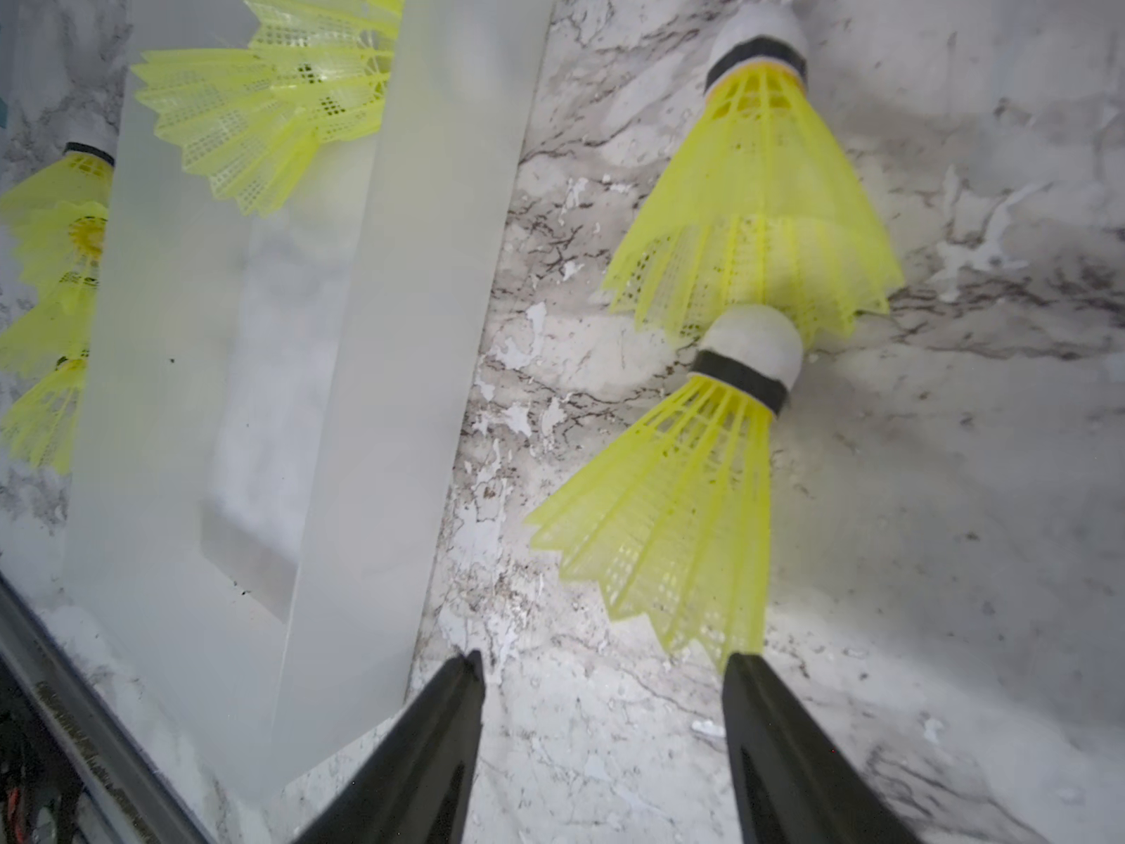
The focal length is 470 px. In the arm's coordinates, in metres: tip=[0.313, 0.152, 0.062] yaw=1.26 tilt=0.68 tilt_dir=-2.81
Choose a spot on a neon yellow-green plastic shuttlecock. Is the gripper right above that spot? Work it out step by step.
Neon yellow-green plastic shuttlecock: pixel (77, 180)
Going straight down, the gripper lands at: (652, 626)
Gap right in the picture ≈ -0.362 m
Gap up in the picture ≈ 0.197 m
Picture right, in the arm's axes = (cos(yaw), sin(yaw)) = (cos(1.26), sin(1.26)) = (0.306, 0.952)
Picture up, in the arm's axes = (-sin(yaw), cos(yaw)) = (-0.952, 0.306)
Move = gap right × picture right + gap up × picture up = -0.362 × (0.306, 0.952) + 0.197 × (-0.952, 0.306) = (-0.298, -0.284) m
Goal = tip + move = (0.313, 0.152) + (-0.298, -0.284) = (0.015, -0.132) m
Length of the move = √((-0.298)² + (-0.284)²) = 0.412 m
Lined up (within 0.02 m)? 0.412 ≥ 0.02, so no
